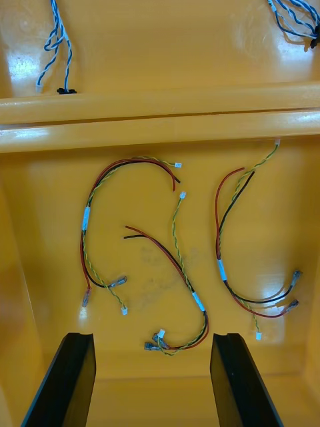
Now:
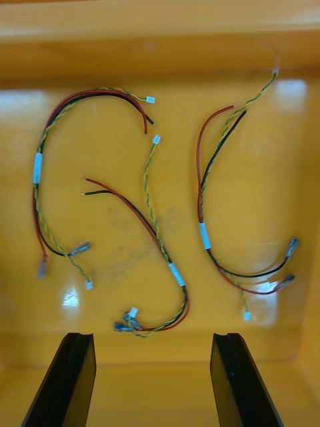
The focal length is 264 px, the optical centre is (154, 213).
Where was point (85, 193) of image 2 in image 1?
[123, 237]
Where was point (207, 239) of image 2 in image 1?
[224, 272]
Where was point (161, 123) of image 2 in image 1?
[186, 182]
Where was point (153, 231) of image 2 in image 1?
[179, 267]
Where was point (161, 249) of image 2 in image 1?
[185, 281]
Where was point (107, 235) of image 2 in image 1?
[141, 270]
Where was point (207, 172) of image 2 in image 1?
[224, 220]
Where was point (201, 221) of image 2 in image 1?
[218, 258]
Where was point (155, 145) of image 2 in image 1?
[181, 199]
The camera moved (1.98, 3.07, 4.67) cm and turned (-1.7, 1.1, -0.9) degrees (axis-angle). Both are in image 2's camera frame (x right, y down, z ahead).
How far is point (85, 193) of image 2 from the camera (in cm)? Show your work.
In image 1: (123, 237)
Lens distortion: small
Corrected for the turn = (123, 237) rotated by (1.7, -1.1, 0.9) degrees = (118, 229)
Shift in y = 229 − 193 = 36 px
Pixels from centre = 229 − 213 = 16 px
Depth = (focal length × move down − pixels from centre × move ahead) / shift = (264 × 3.07 − 16 × 4.67) / 36 = (810.48 − 74.72) / 36 = 735.76 / 36 = 20.4 cm
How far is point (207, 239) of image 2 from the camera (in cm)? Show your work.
In image 1: (224, 272)
Lens distortion: small
Corrected for the turn = (224, 272) rotated by (1.7, -1.1, 0.9) degrees = (217, 265)
Shift in y = 265 − 239 = 26 px
Pixels from centre = 265 − 213 = 52 px
Depth = (focal length × move down − pixels from centre × move ahead) / shift = (264 × 3.07 − 52 × 4.67) / 26 = (810.48 − 242.84) / 26 = 567.64 / 26 = 21.8 cm
